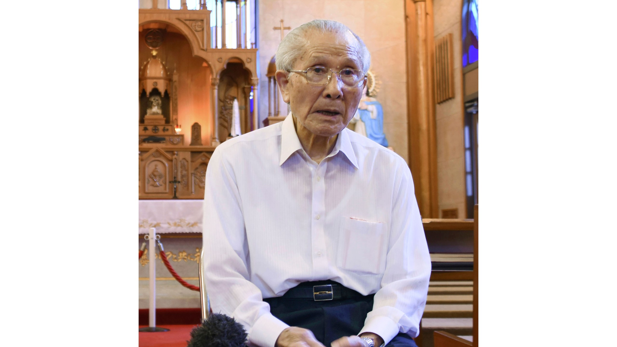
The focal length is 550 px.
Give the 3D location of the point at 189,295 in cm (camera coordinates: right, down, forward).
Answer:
(-113, 115, 523)

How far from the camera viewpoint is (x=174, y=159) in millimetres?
6961

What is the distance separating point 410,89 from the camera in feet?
27.8

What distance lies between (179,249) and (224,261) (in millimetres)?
4456

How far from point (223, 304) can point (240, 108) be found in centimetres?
624

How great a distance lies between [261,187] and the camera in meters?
1.72

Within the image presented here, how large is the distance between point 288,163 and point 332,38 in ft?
1.33

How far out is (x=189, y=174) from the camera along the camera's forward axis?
702cm

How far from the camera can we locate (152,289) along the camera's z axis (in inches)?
165

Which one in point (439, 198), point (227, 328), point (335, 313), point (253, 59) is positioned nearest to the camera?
point (227, 328)

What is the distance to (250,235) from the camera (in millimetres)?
1679

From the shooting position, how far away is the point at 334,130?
1710mm

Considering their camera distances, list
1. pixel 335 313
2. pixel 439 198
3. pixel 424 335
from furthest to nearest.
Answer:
pixel 439 198
pixel 424 335
pixel 335 313

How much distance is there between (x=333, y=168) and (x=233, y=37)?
624 cm

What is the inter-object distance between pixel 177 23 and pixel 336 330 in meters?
6.26

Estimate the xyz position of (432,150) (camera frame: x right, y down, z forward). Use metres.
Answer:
(1.87, -0.35, 8.32)

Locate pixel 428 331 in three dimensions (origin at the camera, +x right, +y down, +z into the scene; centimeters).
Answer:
(79, 104, 367)

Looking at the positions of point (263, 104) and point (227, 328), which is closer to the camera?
point (227, 328)

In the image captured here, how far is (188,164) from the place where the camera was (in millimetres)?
7031

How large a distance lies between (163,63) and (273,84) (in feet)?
5.04

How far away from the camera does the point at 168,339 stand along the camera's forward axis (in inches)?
160

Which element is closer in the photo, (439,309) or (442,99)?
(439,309)

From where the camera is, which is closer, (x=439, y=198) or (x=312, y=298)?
(x=312, y=298)
